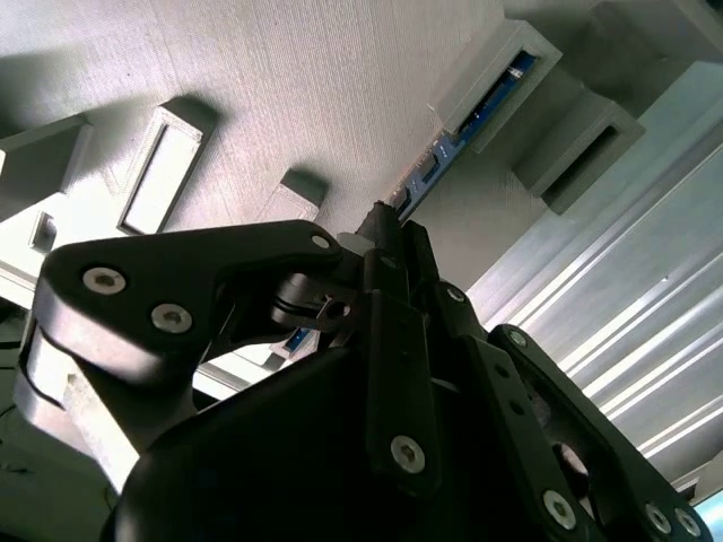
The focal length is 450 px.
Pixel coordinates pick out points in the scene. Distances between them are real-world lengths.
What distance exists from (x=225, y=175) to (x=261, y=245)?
80mm

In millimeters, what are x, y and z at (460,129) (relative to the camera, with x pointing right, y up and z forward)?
(31, 42, 136)

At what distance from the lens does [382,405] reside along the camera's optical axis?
7.3 centimetres

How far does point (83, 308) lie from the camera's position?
0.222 ft

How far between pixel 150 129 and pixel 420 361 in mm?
123

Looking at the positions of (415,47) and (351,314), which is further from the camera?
(415,47)

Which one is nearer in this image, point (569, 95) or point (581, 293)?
point (569, 95)

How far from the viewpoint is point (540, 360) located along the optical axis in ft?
0.378

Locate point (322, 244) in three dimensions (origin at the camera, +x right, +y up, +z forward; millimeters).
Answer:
(-10, 6, 115)

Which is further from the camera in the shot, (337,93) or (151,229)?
(151,229)

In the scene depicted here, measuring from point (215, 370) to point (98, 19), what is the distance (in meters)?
0.164

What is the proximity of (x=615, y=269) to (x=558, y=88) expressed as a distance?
0.085 meters

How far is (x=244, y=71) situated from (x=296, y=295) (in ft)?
0.286

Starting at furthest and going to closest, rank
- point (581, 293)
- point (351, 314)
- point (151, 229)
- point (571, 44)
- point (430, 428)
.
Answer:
1. point (581, 293)
2. point (151, 229)
3. point (571, 44)
4. point (351, 314)
5. point (430, 428)

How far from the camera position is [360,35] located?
14.4cm

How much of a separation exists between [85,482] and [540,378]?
191.5cm

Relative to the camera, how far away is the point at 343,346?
97 mm

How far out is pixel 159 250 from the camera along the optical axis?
0.286 feet

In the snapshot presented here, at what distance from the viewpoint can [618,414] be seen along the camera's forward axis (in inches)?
9.18

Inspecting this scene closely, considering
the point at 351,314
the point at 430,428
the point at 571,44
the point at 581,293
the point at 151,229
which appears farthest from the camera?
the point at 581,293

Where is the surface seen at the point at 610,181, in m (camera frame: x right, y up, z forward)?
(0.096, 0.033, 0.170)

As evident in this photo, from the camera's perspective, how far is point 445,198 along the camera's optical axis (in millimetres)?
172

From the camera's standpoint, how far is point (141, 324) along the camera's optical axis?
0.231 feet
